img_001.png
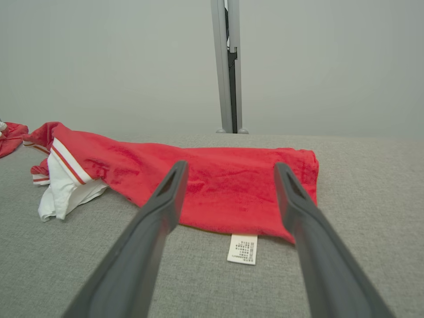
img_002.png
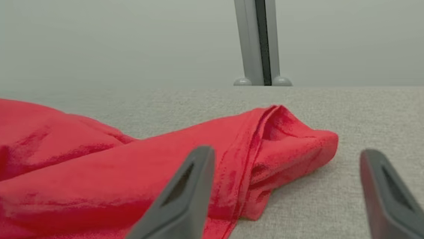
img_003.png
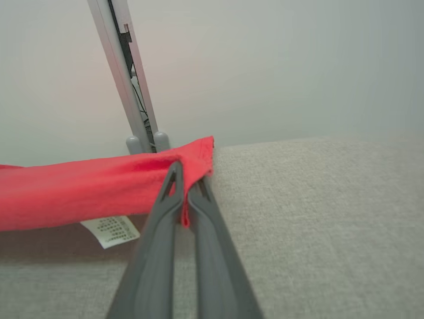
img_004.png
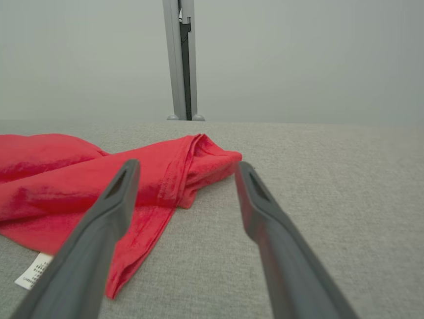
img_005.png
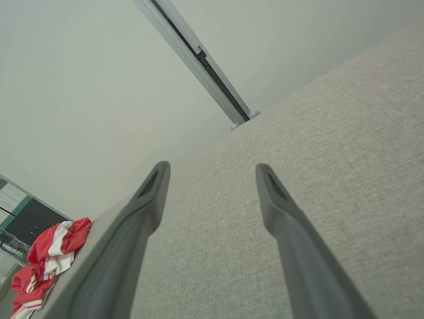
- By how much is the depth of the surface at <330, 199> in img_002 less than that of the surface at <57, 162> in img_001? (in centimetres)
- 5.5 cm
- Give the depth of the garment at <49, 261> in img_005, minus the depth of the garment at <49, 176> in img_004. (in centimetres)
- 29.9 cm
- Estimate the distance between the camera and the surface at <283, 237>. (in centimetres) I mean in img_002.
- 20.8 cm
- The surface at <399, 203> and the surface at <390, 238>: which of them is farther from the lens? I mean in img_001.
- the surface at <399, 203>
